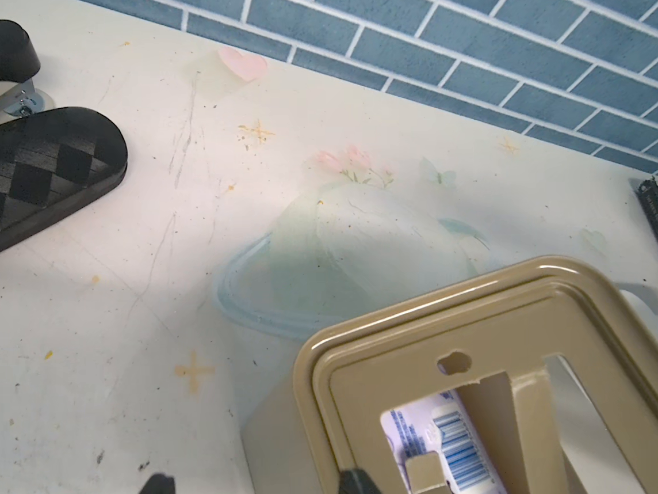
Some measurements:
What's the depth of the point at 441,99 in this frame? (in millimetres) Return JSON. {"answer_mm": 531}
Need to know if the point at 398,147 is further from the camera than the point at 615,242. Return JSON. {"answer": false}
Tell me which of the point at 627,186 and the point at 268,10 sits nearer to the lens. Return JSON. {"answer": "point at 268,10"}
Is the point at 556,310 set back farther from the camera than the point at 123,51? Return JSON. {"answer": false}
